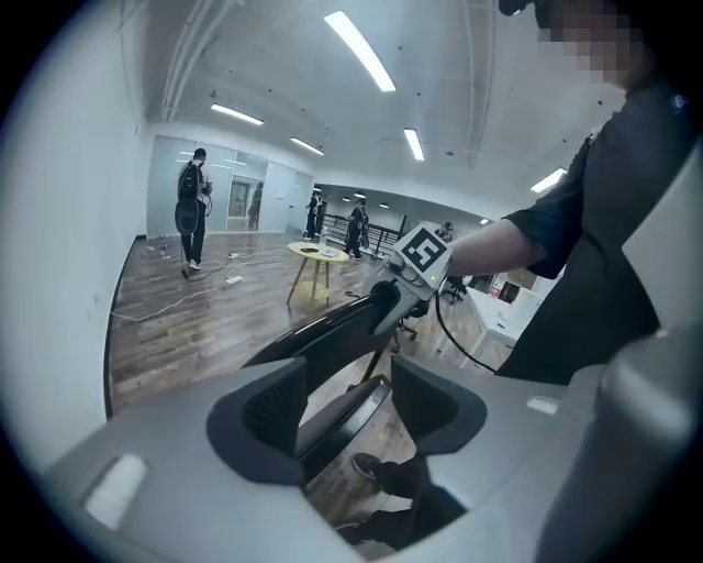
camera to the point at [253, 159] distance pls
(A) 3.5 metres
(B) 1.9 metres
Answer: A
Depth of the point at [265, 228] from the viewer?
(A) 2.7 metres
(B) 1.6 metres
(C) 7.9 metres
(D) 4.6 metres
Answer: D
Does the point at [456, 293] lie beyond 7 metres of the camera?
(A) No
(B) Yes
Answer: A
